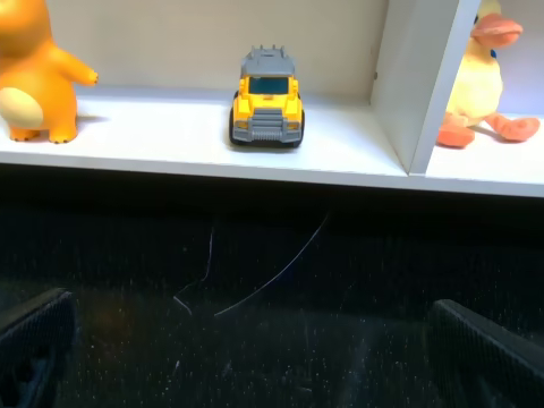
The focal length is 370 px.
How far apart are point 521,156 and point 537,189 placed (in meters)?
0.044

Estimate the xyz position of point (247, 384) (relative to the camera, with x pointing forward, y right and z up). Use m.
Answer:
(0.238, -0.016, -0.118)

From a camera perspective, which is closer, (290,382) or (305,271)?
(290,382)

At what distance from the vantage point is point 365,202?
0.427 meters

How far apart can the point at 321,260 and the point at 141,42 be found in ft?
1.081

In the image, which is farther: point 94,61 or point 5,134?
point 94,61

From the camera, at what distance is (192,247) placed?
0.345 metres

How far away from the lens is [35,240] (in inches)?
13.27

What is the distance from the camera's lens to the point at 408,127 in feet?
1.004

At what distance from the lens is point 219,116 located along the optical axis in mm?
382

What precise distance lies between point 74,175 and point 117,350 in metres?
0.280

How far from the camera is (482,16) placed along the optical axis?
0.332 meters

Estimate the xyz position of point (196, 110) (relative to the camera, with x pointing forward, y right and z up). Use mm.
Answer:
(393, -82, 102)

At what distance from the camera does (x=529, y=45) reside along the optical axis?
0.396 meters

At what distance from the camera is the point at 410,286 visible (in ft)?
1.063

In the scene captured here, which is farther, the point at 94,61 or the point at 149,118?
the point at 94,61

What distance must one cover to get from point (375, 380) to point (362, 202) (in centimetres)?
21.6

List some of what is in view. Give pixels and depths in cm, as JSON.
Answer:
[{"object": "yellow truck", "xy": [268, 98], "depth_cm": 29.3}, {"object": "yellow duck plush", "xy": [483, 69], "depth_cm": 34.2}]
